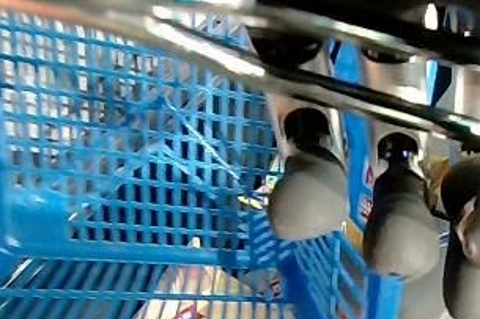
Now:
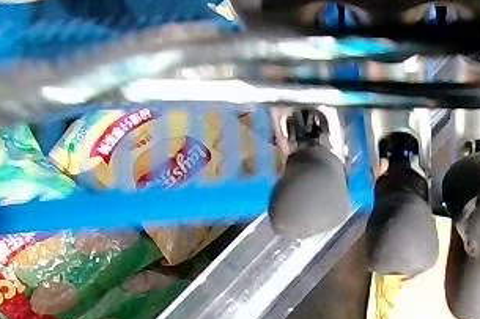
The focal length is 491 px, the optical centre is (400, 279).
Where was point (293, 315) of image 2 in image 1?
out of view
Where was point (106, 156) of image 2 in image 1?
out of view
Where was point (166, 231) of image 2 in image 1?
out of view
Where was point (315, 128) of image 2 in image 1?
on the gripper
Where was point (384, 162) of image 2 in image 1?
on the gripper
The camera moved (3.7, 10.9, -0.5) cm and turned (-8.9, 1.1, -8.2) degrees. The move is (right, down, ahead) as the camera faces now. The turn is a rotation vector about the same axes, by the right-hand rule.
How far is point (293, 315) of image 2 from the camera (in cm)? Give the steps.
In image 1: out of view, so can't triangulate
Depth ≈ 33.8 cm
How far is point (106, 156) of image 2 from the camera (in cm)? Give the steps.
In image 1: out of view, so can't triangulate
Depth ≈ 52.7 cm
